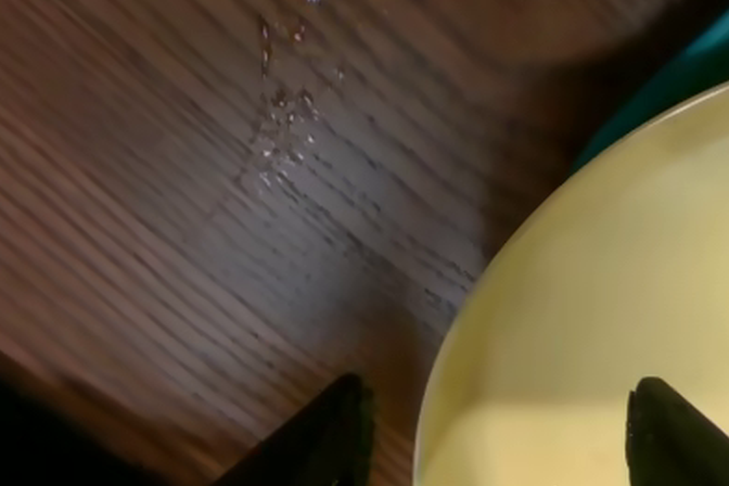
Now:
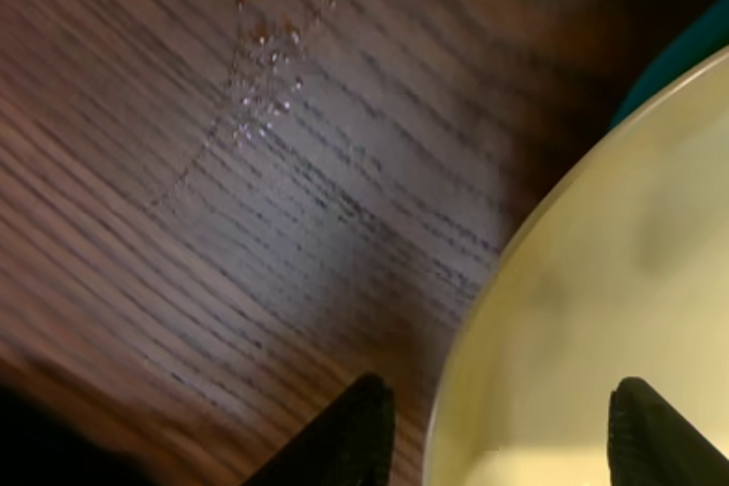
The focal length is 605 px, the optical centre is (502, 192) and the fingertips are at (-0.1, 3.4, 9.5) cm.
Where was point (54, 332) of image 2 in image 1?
[87, 354]
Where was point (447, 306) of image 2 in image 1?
[436, 329]
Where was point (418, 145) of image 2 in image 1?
[411, 191]
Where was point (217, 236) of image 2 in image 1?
[238, 269]
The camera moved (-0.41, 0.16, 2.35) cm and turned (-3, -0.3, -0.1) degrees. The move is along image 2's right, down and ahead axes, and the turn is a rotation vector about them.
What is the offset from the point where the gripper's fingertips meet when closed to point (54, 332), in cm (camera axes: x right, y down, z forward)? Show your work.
Same point in image 1: (87, 354)
Lens distortion: small
With the camera's turn undone = (87, 354) rotated by (3, 0.3, 0.1) degrees = (97, 319)
Shift in x = 97 − 54 = 43 px
Pixels from centre = 97 − 502 = -405 px
Depth = (focal length × move right − pixels from centre × move ahead) / shift = (605 × (-0.41) − (-405) × 2.35) / 43 = (-248.05 − (-951.75)) / 43 = 703.7 / 43 = 16.4 cm
Right of the camera ≈ -12.3 cm
Down from the camera ≈ 3.9 cm
From the fingertips = (right, down, depth) − fingertips = (-12.3, 3.9, 16.4) − (-0.1, 3.4, 9.5) = (-12.2, 0.5, 6.9) cm
Would closing now pinch that exact spot? no
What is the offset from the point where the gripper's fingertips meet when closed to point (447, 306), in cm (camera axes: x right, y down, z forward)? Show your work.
Same point in image 1: (436, 329)
Lens distortion: small
With the camera's turn undone = (436, 329) rotated by (3, 0.3, 0.1) degrees = (440, 296)
Shift in y = 296 − 306 = -10 px
Pixels from centre = 296 − 192 = 104 px
Depth = (focal length × move down − pixels from centre × move ahead) / shift = (605 × 0.16 − 104 × 2.35) / (-10) = (96.8 − 244.4) / (-10) = -147.6 / (-10) = 14.8 cm
Right of the camera = (x − centre x) × depth / focal length = (447 − 502) × 14.8 / 605 = -1.3 cm
Down from the camera = (y − centre y) × depth / focal length = (306 − 192) × 14.8 / 605 = 2.8 cm
From the fingertips = (right, down, depth) − fingertips = (-1.3, 2.8, 14.8) − (-0.1, 3.4, 9.5) = (-1.2, -0.6, 5.3) cm
Would closing now pinch that exact spot? no
